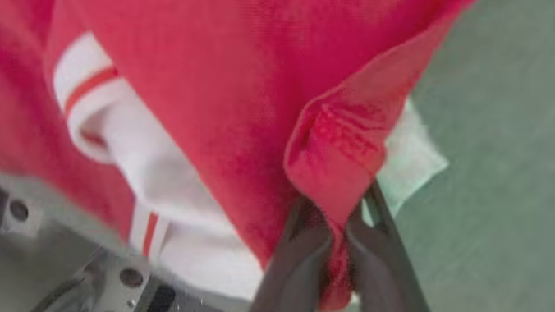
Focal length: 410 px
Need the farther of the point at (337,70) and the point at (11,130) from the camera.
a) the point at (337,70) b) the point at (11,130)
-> b) the point at (11,130)
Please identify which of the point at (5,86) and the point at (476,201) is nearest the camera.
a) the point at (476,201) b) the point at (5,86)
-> a) the point at (476,201)
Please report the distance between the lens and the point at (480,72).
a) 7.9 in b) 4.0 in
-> b) 4.0 in
